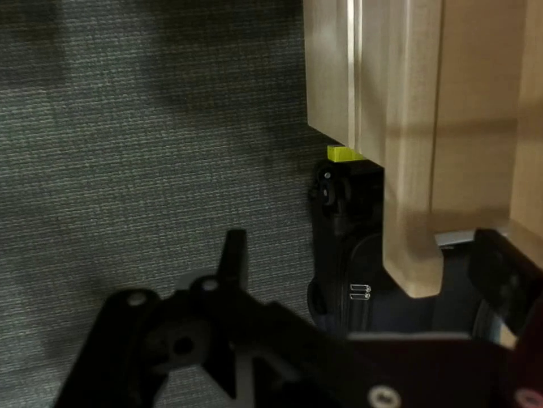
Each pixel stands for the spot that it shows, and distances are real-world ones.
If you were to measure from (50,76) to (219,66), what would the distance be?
32.0 centimetres

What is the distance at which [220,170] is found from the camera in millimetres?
908

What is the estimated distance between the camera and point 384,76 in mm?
445

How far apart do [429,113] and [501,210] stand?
0.073 metres

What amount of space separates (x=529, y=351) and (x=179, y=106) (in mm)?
841

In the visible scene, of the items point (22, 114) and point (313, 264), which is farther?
point (313, 264)

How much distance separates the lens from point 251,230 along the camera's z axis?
3.157 ft

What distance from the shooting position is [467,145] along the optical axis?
211 millimetres

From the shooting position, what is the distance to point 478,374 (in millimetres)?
84

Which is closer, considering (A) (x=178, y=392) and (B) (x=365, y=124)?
(B) (x=365, y=124)

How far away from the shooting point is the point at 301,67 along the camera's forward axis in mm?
870

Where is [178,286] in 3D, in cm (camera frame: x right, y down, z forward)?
(-21.6, 19.2, 97.4)

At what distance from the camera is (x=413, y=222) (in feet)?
0.709

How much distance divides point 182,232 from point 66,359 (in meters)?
0.413

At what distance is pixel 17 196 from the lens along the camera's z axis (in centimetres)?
85.9

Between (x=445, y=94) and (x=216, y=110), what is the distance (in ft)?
2.336

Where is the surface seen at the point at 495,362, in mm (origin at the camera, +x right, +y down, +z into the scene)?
(48, 34, 88)

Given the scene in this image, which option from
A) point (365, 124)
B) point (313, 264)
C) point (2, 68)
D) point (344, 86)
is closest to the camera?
point (365, 124)

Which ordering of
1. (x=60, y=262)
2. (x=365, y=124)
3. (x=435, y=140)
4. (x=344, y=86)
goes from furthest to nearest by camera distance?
(x=60, y=262)
(x=344, y=86)
(x=365, y=124)
(x=435, y=140)

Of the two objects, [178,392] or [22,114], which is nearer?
[22,114]

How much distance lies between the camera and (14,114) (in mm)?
814

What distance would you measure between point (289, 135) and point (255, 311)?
0.832 metres

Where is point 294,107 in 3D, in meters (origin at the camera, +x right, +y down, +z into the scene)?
(0.050, -0.207, 0.892)
